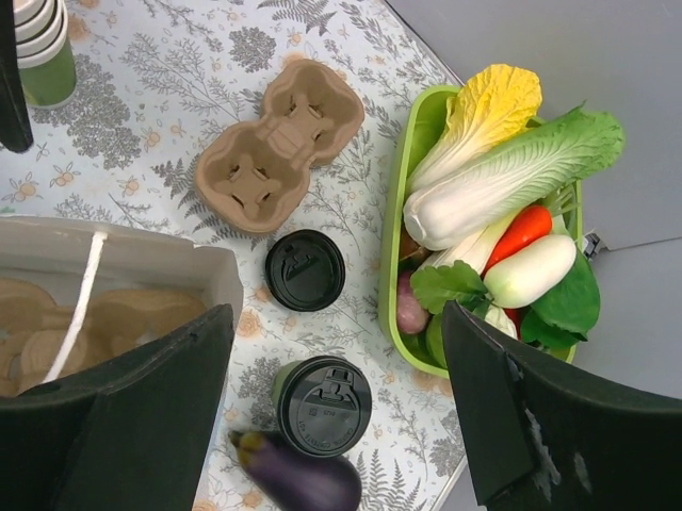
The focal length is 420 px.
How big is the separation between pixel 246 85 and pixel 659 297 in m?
0.608

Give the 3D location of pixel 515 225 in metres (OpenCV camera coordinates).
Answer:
(0.213, -0.043, 0.512)

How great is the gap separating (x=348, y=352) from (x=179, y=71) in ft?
1.264

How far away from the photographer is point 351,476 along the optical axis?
1.397ft

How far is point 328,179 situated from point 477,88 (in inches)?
8.29

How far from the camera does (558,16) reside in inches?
19.42

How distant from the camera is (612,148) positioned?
0.496 m

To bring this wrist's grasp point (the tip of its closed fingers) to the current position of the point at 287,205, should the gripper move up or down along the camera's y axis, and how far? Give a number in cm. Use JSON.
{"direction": "up", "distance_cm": 7.6}

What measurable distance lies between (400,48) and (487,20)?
0.120 m

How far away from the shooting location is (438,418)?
1.778 feet

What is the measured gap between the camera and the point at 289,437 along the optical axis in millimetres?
363

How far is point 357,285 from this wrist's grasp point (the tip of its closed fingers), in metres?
0.377

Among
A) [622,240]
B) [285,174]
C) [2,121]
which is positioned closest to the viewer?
[2,121]

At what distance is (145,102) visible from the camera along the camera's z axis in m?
0.461

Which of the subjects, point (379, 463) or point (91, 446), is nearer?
point (91, 446)

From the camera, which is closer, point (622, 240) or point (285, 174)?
point (285, 174)

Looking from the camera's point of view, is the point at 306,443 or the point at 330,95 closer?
the point at 306,443

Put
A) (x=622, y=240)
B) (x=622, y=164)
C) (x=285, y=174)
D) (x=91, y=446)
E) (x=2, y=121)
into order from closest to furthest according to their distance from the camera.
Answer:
(x=91, y=446), (x=2, y=121), (x=285, y=174), (x=622, y=164), (x=622, y=240)

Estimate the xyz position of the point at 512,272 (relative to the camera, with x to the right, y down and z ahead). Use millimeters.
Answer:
(185, 13, 454)

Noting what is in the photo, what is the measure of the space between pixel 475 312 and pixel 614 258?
406mm

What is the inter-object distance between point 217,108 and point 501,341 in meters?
0.471

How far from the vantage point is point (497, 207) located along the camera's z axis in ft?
1.432

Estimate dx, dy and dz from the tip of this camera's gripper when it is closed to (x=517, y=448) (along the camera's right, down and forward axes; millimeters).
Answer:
(38, 20, -63)

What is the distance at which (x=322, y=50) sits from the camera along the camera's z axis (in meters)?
0.551

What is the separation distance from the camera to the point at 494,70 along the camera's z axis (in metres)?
0.494

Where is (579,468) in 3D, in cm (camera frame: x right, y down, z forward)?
(3.7, 3.3, 6.4)

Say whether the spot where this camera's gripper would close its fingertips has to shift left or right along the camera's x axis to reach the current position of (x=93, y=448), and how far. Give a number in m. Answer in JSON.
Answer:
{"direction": "left", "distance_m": 0.038}
